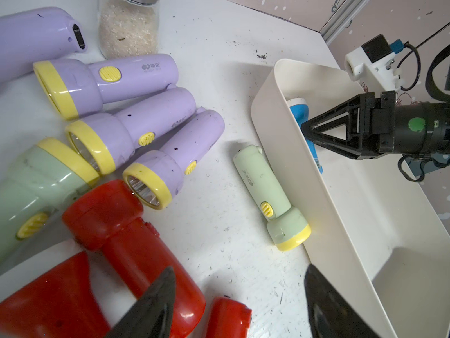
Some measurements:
Input: Scanning this photo from top to bottom, which of the red flashlight at (229, 319) or the green flashlight at (289, 230) do you reach last?
Output: The red flashlight.
Input: Reading the picture downward from its upper edge, which comes last, the red flashlight at (229, 319) or the green flashlight at (289, 230)?
Output: The red flashlight.
